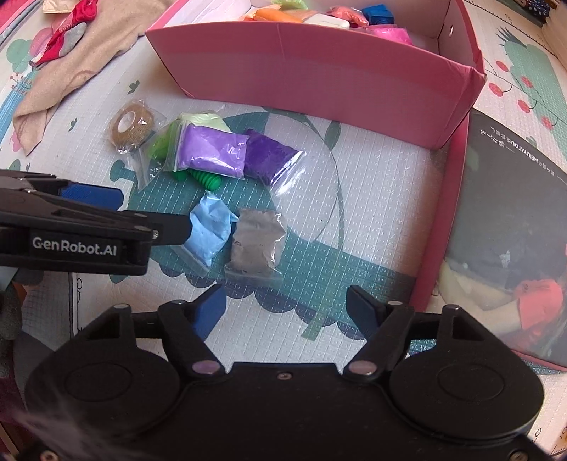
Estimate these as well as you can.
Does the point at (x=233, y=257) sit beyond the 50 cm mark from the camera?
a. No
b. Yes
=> a
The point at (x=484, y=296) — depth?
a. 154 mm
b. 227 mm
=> a
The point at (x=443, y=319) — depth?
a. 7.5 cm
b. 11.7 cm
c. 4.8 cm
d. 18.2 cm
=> a
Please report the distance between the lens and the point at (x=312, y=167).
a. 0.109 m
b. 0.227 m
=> b
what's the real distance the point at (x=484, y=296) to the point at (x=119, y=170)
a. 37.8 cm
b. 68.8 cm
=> a
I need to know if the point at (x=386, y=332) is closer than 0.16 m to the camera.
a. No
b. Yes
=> b
